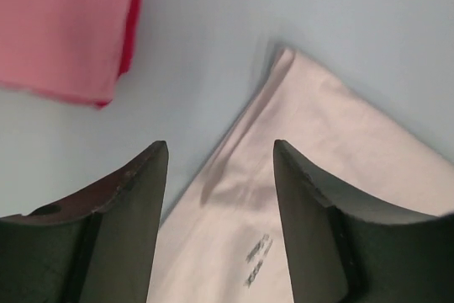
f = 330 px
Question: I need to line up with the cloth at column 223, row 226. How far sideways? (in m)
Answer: Right 0.004 metres

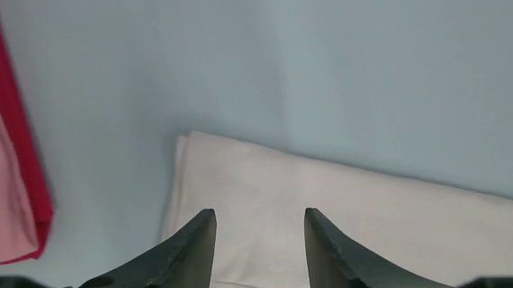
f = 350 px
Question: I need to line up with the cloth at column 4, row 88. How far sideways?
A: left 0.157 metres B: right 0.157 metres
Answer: A

